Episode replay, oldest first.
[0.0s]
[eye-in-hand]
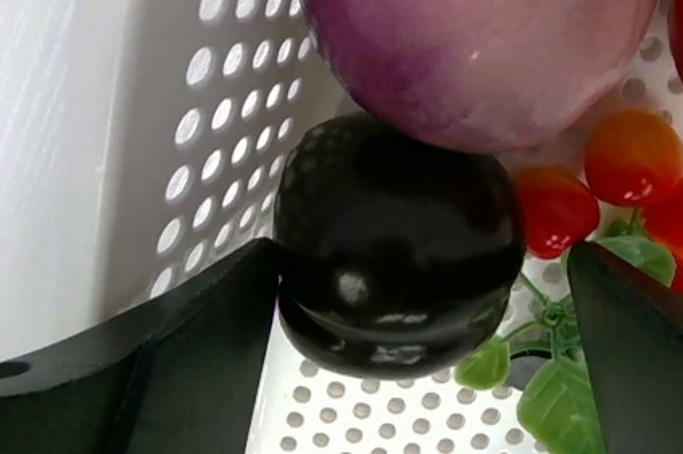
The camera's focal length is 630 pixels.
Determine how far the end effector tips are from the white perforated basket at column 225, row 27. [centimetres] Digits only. 7.0
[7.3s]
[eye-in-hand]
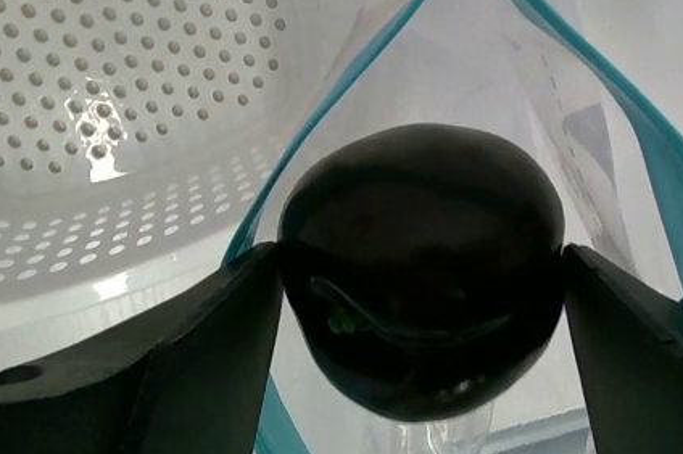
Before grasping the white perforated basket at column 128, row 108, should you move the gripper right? Nope
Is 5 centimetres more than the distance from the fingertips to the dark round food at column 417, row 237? Yep
